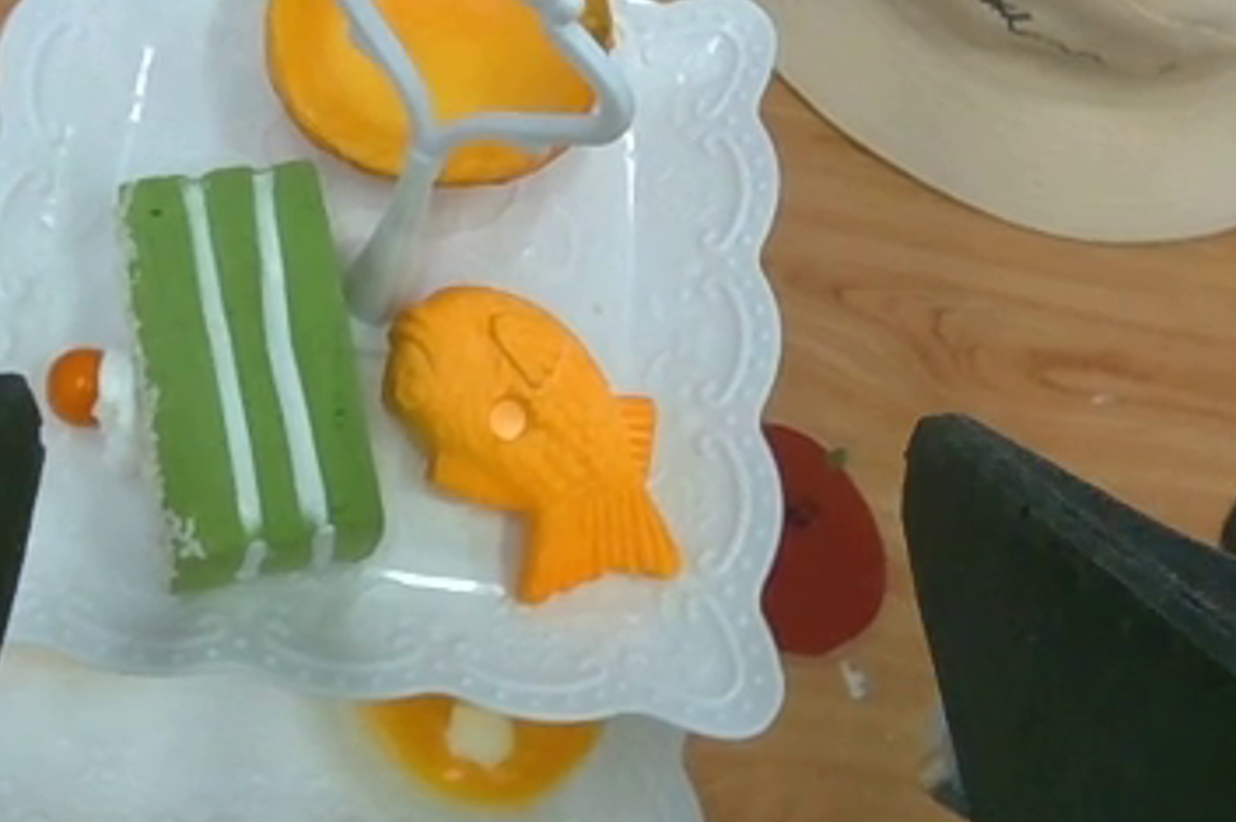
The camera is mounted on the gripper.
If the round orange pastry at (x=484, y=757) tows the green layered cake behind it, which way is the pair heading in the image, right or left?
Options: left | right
right
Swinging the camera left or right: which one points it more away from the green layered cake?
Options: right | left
right
